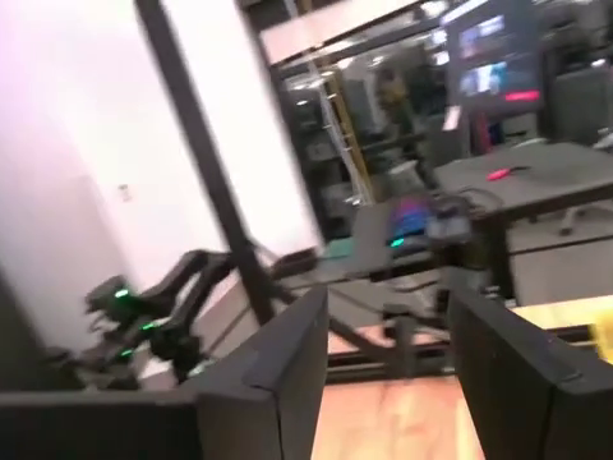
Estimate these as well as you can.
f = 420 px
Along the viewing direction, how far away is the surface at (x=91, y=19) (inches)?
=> It's 106.4 in away.
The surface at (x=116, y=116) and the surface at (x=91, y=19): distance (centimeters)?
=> That's roughly 58.6 cm.
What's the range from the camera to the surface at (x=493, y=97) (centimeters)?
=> 127.7 cm or so.
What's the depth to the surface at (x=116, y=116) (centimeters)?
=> Somewhere near 282.3 cm.
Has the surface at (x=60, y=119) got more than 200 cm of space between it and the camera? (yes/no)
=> Yes
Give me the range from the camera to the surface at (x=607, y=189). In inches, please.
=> 39.9 in.
